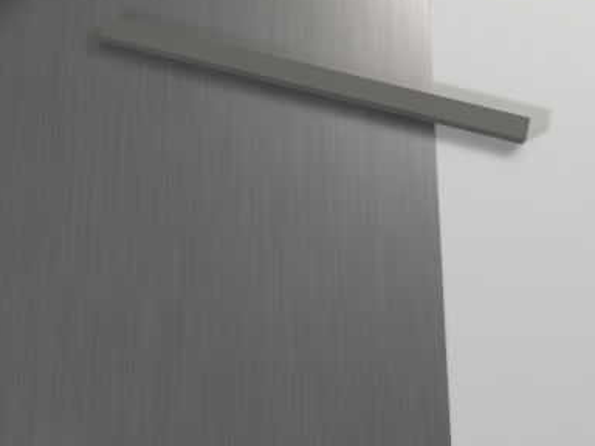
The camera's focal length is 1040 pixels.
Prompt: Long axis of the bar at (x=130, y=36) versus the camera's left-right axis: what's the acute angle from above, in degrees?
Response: 14°

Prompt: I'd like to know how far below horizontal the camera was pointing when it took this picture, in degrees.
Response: 75°

